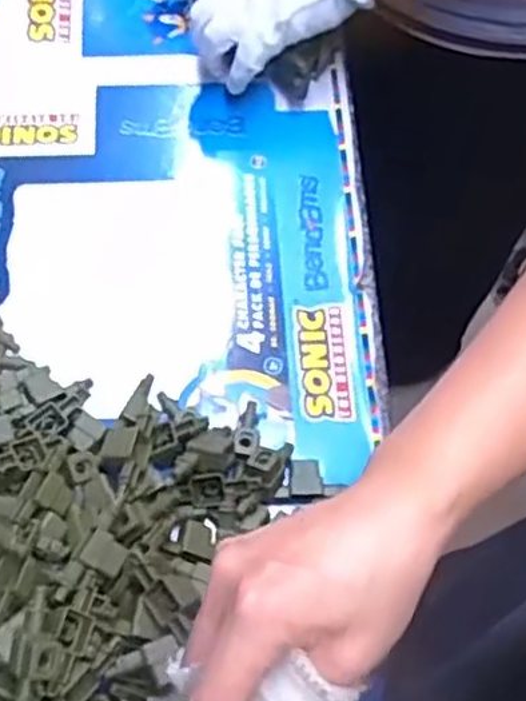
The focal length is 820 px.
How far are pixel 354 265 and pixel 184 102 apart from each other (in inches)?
7.89

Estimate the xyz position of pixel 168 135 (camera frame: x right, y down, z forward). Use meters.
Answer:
(-0.077, -0.172, 0.661)

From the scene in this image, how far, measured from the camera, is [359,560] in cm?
28.1

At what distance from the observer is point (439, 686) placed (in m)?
0.353

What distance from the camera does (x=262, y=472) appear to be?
1.689ft

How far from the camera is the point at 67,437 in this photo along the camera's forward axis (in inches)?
20.83

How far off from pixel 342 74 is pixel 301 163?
0.293 ft

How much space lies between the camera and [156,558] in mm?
471

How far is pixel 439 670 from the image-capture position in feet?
1.171

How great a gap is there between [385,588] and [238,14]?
0.452m

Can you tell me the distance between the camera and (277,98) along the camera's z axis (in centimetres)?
67.1

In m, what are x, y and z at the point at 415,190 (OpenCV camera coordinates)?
(0.265, -0.280, 1.487)

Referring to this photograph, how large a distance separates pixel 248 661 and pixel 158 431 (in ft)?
0.923

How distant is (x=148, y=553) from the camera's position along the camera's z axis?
47.5cm

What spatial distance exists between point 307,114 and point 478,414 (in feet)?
1.367

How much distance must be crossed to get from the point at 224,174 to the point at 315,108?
0.098m

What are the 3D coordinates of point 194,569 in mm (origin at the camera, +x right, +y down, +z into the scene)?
(-42, 134, 489)

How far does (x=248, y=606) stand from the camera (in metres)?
0.268
